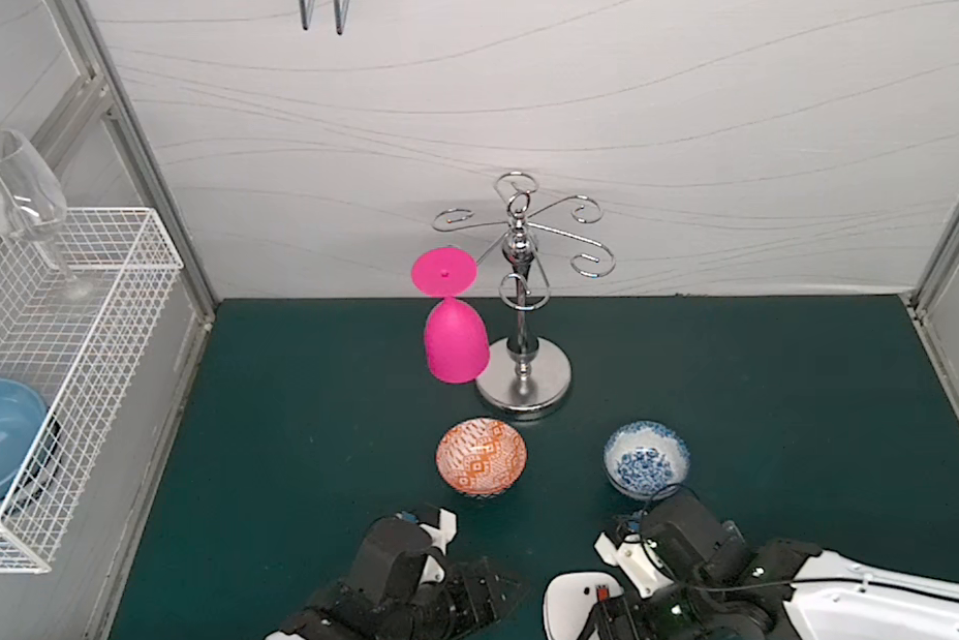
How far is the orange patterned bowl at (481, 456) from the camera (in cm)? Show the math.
Edge pixels: (481, 415), (481, 496)
True span ≈ 10.9 cm
Span in pixels = 496 - 415 = 81 px
Focal length ≈ 760 px
Distance = focal length * true span / span in pixels = 760 * 10.9 / 81 = 102.3 cm
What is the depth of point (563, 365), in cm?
112.1
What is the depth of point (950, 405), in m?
1.11
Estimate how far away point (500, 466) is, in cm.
102.0
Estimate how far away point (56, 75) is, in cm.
88.4
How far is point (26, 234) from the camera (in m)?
0.75
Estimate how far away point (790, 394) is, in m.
1.12
